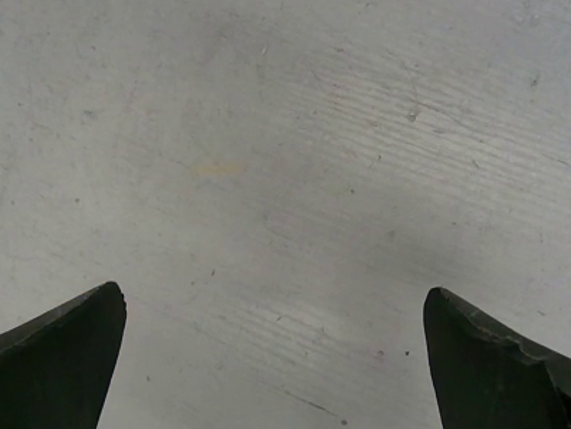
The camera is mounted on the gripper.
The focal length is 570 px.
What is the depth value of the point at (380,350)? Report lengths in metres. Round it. 0.23
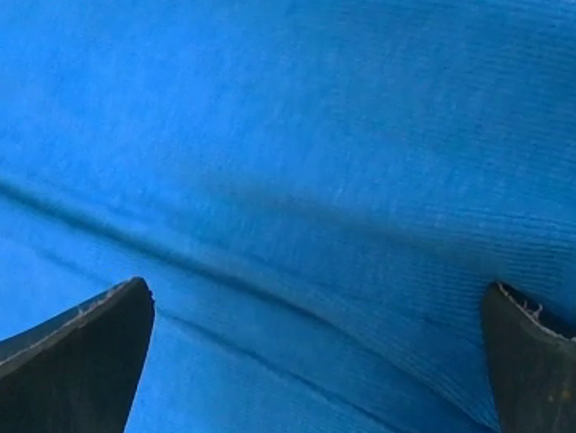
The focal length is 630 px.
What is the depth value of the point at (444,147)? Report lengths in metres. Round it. 0.14
